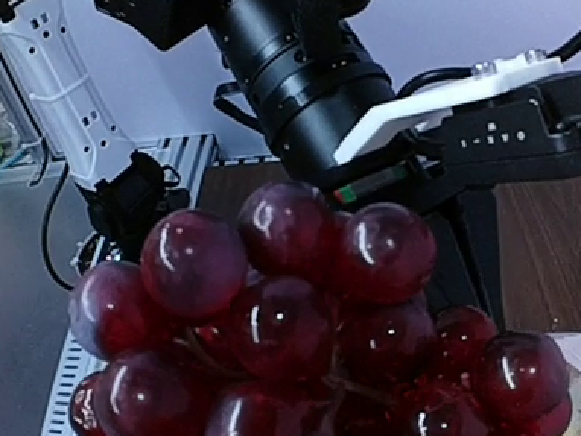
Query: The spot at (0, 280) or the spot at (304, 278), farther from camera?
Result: spot at (0, 280)
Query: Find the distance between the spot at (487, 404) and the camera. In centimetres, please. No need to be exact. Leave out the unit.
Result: 9
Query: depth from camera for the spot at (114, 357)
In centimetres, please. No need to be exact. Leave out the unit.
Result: 9
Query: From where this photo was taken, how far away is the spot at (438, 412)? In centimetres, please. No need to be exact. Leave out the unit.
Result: 8
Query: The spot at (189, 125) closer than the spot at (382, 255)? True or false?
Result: False
